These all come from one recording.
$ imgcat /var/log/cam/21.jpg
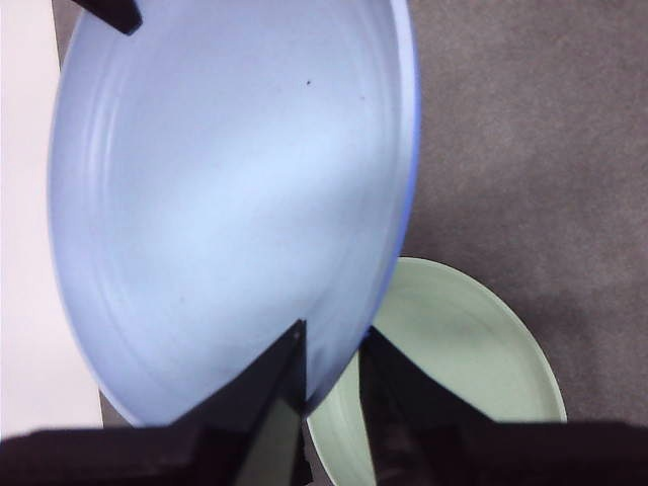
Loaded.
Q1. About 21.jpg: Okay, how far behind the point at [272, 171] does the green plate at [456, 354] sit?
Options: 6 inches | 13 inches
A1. 6 inches

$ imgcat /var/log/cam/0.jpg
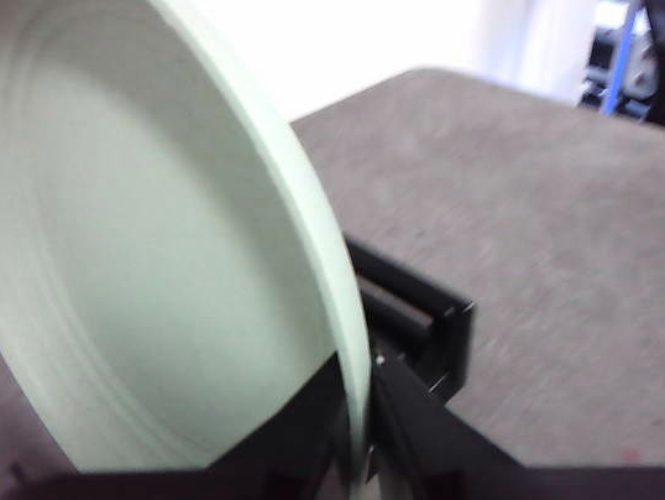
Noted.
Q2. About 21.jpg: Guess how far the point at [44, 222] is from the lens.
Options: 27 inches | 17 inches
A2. 27 inches

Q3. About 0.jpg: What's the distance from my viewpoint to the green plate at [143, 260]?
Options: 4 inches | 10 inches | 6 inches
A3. 6 inches

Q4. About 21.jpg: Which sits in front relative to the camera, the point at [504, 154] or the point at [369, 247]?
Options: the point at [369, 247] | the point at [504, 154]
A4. the point at [369, 247]

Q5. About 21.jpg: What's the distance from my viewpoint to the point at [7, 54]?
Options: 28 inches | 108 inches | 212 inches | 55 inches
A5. 28 inches

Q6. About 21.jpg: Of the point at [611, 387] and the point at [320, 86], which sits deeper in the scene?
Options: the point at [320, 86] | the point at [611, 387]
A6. the point at [611, 387]

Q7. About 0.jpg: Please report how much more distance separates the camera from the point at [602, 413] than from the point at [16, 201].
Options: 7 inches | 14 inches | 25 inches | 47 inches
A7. 7 inches

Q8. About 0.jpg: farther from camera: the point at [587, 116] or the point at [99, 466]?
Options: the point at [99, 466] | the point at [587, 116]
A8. the point at [587, 116]

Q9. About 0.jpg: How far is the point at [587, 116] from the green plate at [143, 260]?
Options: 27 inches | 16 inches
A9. 27 inches

